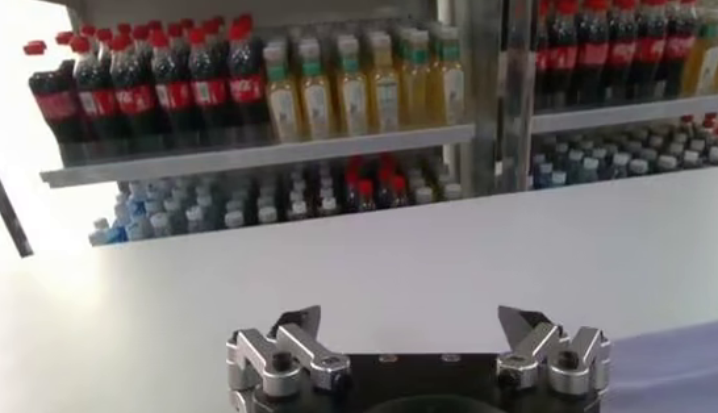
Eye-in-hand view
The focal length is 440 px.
Q1. Figure out the depth difference between the spot at (41, 230) and the closer spot at (95, 253)
Report lengths in millimeters.
A1. approx. 1250 millimetres

Q2. how far away is the spot at (583, 92) from the spot at (613, 175)
Report lengths in millimeters.
A2. approx. 224 millimetres

Q3. Camera distance of the spot at (341, 120) in millimeters?
A3. approx. 939 millimetres

Q4. How much distance lies between the spot at (41, 230) and the spot at (341, 120), point to point in millimeters?
A4. approx. 1354 millimetres

Q5. How far off is the spot at (388, 129) from whoever took this picture in millimeters?
A5. approx. 937 millimetres

Q6. If you measured straight from the spot at (95, 253) to the spot at (258, 200) with a ruler, what would you get in millimeters?
A6. approx. 657 millimetres

